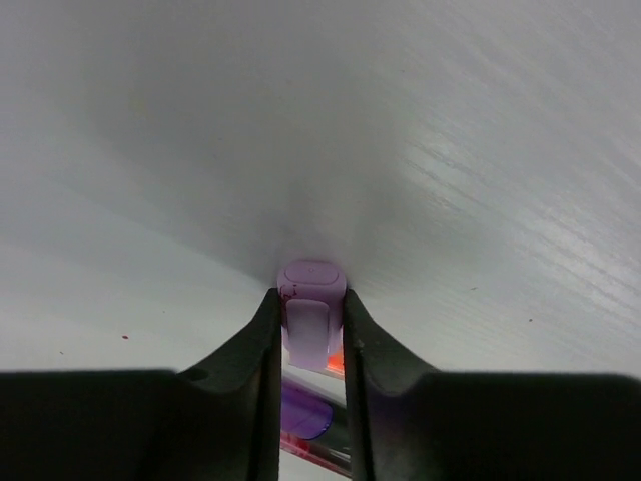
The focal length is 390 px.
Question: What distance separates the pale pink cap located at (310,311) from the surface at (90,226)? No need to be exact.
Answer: about 8 cm

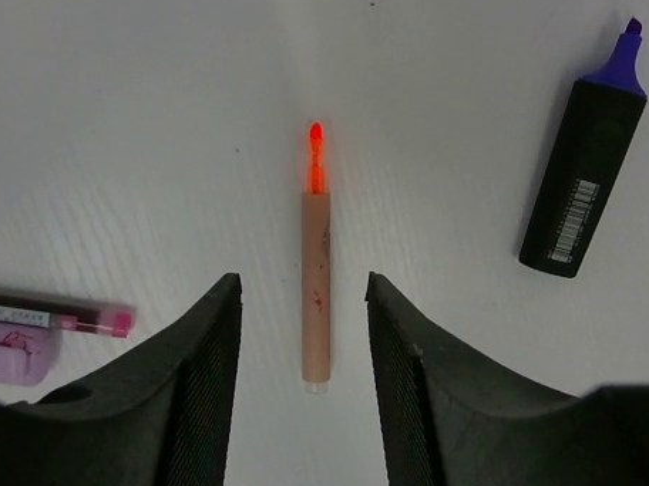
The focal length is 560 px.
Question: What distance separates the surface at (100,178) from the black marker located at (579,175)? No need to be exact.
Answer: about 18 cm

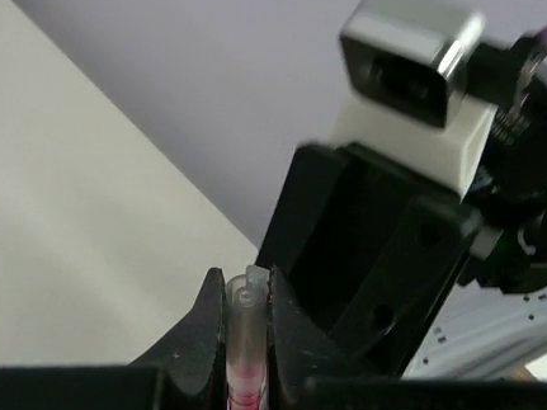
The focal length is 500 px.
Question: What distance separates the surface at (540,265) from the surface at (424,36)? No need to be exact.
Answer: about 18 cm

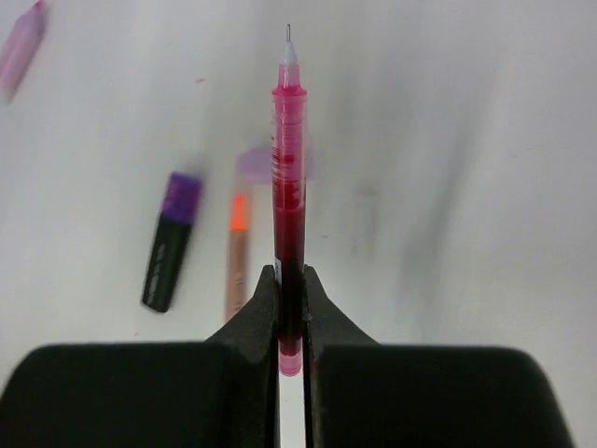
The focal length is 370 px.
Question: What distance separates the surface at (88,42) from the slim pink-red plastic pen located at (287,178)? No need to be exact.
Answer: about 30 cm

